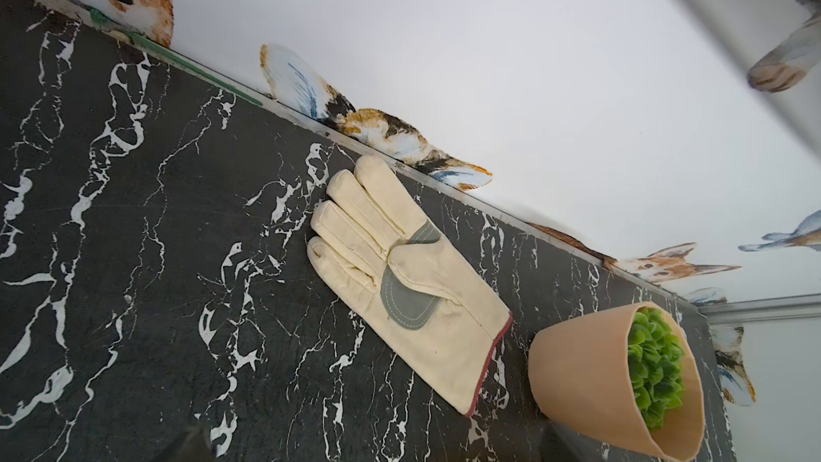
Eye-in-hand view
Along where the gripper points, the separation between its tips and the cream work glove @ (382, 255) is 240 millimeters.
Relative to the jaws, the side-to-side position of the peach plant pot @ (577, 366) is 199 millimeters right.
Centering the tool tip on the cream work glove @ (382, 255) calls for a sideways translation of 2 millimeters right.
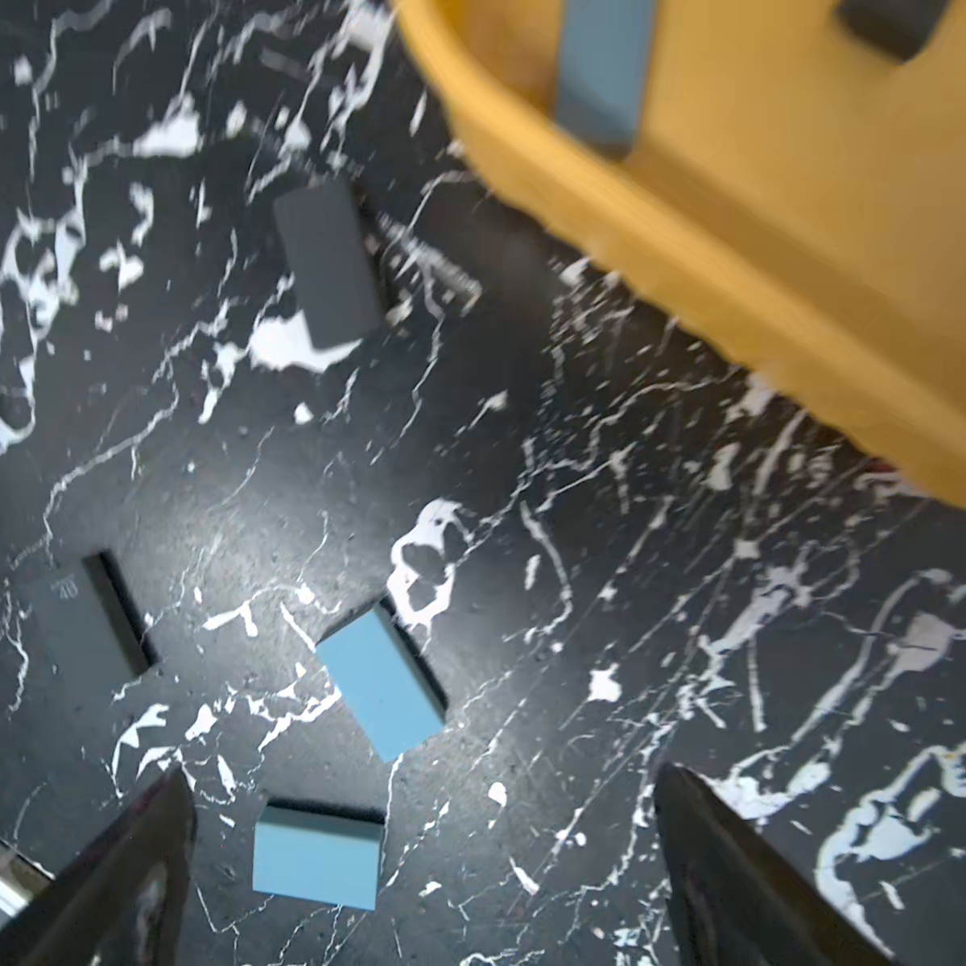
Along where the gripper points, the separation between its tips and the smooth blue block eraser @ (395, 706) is 66 millimeters.
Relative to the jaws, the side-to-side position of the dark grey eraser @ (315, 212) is 37 millimeters left.
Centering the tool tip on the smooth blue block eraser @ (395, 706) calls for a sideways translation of 13 millimeters left.
